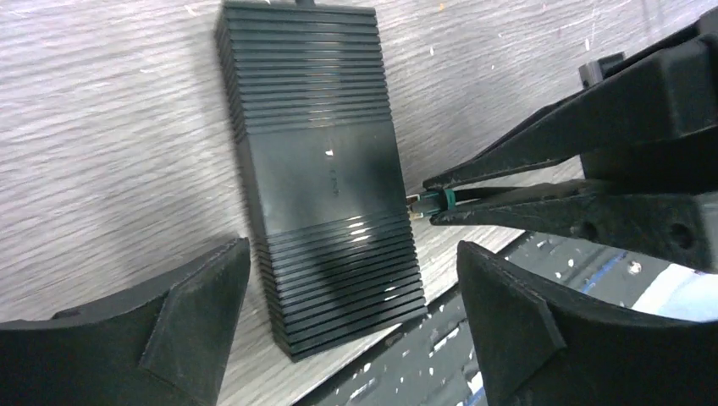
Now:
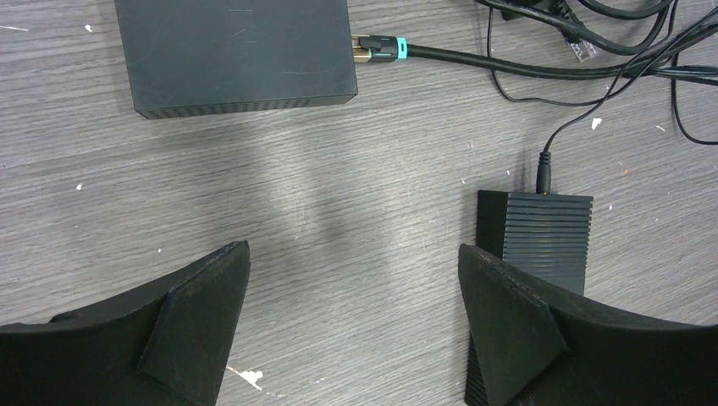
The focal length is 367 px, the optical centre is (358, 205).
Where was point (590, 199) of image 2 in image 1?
[373, 12]
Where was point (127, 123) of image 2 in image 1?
out of view
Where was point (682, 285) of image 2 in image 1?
hidden
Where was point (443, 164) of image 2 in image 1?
out of view
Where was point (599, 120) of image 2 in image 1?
out of view
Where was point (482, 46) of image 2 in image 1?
out of view
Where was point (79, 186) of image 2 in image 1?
out of view
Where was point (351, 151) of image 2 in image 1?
out of view
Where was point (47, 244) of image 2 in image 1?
out of view
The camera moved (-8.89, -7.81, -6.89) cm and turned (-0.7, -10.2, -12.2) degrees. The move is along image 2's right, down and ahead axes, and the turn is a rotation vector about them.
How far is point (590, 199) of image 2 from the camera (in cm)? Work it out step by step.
In image 1: (373, 12)
Lens distortion: small
Without the rotation = (373, 12) rotated by (0.7, 10.2, 12.2) degrees = (483, 15)
Disparity in y = 15 − 199 = -184 px
Pixels from centre = 15 − 205 = -190 px
Depth = (focal length × move down − pixels from centre × move ahead) / disparity = (367 × (-7.81) − (-190) × (-6.89)) / (-184) = (-2866.27 − 1309.1) / (-184) = -4175.37 / (-184) = 22.7 cm
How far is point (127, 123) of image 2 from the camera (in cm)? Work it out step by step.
In image 1: out of view, so can't triangulate
Depth ≈ 17.2 cm
